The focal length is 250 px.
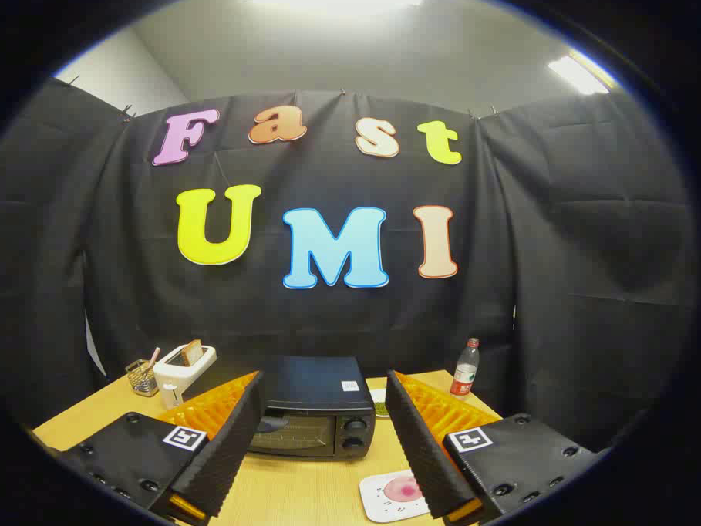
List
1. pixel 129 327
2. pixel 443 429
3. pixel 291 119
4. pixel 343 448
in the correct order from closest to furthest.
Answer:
pixel 443 429 < pixel 343 448 < pixel 129 327 < pixel 291 119

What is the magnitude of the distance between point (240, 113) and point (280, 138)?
265 mm

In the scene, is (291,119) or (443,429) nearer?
(443,429)

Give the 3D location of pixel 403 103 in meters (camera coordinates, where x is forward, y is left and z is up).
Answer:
(0.950, -0.277, 0.897)

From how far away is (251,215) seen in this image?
76.7cm

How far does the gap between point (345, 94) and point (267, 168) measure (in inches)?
23.85

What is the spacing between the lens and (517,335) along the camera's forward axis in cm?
80.0

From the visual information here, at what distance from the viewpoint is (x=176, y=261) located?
0.697 metres

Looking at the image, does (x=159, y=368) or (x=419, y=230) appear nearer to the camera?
(x=159, y=368)

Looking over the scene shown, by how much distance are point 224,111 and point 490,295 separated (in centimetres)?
142.2

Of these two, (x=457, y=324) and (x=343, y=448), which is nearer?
(x=343, y=448)

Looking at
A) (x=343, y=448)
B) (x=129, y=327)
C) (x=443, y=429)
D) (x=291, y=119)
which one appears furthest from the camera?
(x=291, y=119)

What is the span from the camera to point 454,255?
2.944ft

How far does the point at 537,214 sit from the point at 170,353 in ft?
4.466

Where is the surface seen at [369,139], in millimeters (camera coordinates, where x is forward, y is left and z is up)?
(885, -86, 574)

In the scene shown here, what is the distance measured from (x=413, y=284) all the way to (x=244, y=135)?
91.6 cm

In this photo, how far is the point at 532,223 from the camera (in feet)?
2.640

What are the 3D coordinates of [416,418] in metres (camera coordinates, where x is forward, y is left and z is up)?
(0.083, -0.029, -0.075)

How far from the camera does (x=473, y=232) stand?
899 millimetres

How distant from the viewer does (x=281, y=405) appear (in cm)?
31.7

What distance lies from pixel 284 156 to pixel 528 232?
1.015m

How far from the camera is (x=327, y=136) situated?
2.786 feet

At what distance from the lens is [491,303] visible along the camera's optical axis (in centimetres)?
86.8
